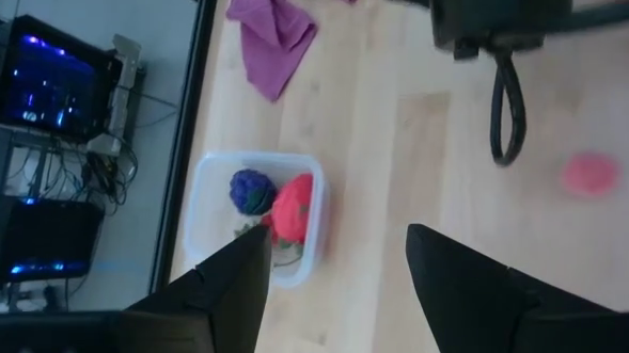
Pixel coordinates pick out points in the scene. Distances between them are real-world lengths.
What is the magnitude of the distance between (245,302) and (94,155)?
2603mm

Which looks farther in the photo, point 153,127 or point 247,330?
point 153,127

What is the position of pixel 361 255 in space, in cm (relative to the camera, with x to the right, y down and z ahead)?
(4.4, 7.5, 32.7)

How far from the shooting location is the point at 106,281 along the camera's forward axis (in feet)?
7.009

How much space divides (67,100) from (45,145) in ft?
1.696

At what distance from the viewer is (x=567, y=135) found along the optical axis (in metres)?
0.256

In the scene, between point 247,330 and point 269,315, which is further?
point 269,315

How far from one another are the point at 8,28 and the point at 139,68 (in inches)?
25.87

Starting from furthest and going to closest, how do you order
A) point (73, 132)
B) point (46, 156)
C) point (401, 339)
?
1. point (46, 156)
2. point (73, 132)
3. point (401, 339)

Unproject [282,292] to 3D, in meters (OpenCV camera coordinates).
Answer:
(-0.035, 0.125, 0.368)

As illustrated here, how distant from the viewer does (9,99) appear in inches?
70.10

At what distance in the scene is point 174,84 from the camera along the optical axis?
2.047m

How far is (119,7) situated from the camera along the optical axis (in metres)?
2.607

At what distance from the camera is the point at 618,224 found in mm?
232

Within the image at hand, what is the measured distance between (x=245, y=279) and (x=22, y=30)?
2403 mm

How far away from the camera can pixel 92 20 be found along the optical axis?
280.3 centimetres

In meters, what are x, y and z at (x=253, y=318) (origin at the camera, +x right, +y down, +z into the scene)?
(-0.015, 0.035, 0.084)

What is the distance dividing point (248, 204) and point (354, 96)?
0.514 ft

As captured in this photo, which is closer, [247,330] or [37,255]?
[247,330]

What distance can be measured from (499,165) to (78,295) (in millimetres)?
2792

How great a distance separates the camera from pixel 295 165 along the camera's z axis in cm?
32.7

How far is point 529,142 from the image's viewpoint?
0.269m

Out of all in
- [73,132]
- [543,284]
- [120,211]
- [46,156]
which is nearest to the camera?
[543,284]
